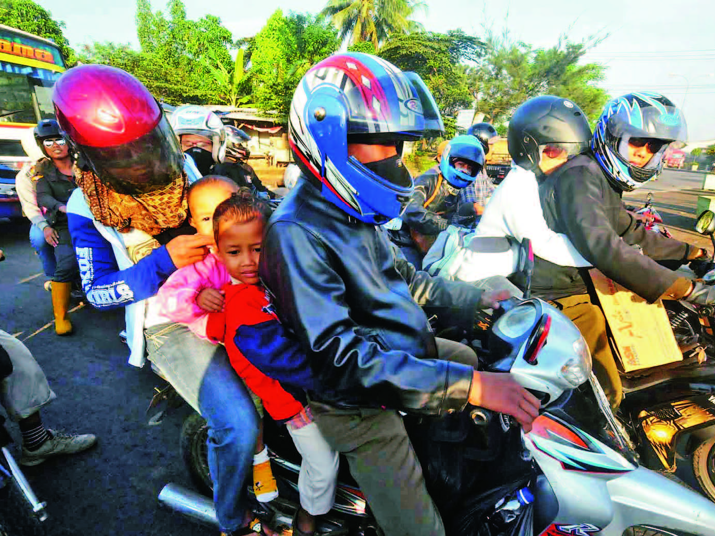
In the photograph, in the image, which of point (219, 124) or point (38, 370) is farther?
point (219, 124)

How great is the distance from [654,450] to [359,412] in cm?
206

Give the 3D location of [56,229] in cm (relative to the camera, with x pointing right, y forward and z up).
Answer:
(-322, 448, 41)

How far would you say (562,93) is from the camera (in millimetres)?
39965

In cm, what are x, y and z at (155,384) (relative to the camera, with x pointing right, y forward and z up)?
(-173, 358, -100)

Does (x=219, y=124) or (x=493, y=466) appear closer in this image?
(x=493, y=466)

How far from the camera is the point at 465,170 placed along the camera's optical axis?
4569mm

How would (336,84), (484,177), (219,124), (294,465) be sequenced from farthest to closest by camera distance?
(484,177) > (219,124) > (294,465) > (336,84)

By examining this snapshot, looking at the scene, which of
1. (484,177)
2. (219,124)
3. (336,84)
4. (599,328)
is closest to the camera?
(336,84)

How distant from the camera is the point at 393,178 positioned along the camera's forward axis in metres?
1.34

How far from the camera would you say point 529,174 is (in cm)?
242

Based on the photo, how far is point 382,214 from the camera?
4.40 feet

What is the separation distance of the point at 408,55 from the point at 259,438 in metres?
31.6

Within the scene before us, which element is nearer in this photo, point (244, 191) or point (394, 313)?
point (394, 313)

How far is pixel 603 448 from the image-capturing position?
5.29ft

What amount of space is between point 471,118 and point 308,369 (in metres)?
17.8

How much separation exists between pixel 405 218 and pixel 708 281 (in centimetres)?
240

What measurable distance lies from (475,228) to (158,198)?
6.37 ft

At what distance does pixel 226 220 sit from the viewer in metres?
1.81

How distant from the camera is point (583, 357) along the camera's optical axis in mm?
1231

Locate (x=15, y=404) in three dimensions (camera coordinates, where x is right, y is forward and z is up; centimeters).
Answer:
(-191, 234, -76)

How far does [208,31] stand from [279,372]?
44136 millimetres

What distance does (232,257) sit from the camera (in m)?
1.83
